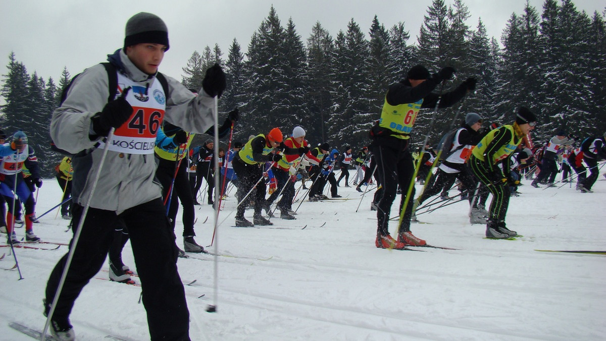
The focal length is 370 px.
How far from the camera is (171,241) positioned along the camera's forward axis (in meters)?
2.02

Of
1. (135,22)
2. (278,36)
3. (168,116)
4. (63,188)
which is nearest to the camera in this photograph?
(135,22)

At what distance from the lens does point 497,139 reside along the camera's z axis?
4.84m

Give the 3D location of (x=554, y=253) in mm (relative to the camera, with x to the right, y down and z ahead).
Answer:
(2523, 834, 3727)

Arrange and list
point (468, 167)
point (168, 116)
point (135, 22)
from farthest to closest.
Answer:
1. point (468, 167)
2. point (168, 116)
3. point (135, 22)

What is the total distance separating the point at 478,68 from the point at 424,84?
130ft

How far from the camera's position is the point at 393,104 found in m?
3.99

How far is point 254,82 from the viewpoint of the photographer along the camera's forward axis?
119ft

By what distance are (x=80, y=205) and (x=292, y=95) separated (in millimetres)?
34157

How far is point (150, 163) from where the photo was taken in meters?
2.12

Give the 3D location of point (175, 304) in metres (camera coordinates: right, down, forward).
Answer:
(-0.64, 0.67, 1.86)

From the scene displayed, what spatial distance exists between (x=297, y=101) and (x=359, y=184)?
23.0 m

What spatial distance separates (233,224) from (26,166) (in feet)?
12.7

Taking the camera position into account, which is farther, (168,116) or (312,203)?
(312,203)

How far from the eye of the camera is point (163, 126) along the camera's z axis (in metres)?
4.39

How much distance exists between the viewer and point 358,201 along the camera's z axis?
11000 mm

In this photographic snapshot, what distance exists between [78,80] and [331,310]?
2.03 metres

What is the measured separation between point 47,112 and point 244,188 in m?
44.8

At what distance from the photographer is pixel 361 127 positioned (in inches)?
1280

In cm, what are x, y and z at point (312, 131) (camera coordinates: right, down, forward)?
(97, -405, 3844)

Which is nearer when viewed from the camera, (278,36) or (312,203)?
(312,203)

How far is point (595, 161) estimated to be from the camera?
10.3 m

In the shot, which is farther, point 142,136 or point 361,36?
point 361,36
